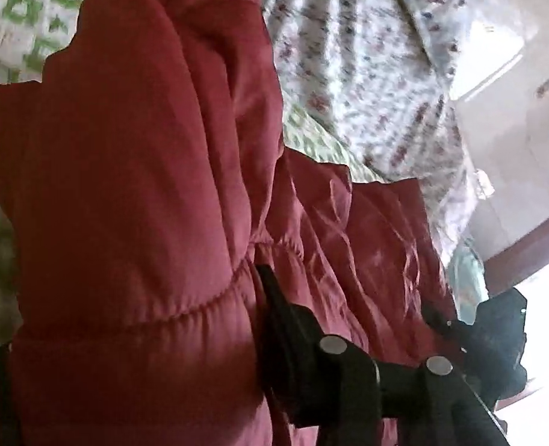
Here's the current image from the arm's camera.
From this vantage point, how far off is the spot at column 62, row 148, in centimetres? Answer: About 7.2cm from the camera.
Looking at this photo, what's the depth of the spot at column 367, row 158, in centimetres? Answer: 86.3cm.
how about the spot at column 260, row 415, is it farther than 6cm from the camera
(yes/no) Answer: Yes.
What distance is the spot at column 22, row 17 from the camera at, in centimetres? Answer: I'd estimate 23.6cm.
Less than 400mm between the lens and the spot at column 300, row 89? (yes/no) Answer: No.
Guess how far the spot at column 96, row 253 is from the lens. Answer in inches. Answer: Somewhere near 2.7in.
